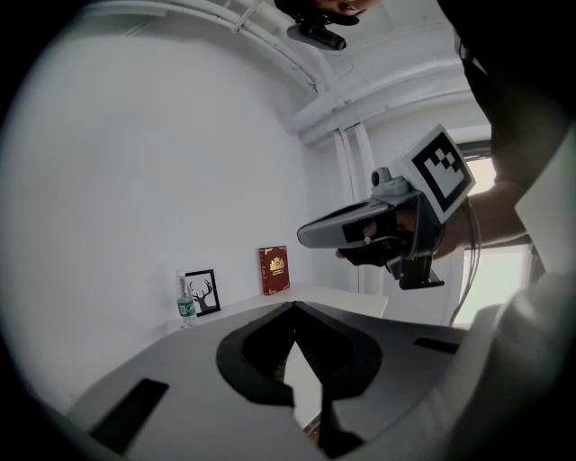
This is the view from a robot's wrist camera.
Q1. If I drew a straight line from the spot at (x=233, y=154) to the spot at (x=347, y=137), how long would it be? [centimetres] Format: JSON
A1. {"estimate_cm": 94.0}

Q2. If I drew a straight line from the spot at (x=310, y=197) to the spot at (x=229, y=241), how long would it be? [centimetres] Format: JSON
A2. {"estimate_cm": 79.1}

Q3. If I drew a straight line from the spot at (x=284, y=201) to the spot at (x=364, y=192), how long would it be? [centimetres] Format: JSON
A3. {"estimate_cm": 59.9}

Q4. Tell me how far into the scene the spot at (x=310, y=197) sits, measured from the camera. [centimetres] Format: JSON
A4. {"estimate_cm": 117.6}

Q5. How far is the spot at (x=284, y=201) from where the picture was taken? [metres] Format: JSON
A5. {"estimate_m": 0.965}

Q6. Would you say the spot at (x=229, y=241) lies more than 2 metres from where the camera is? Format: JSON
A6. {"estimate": false}

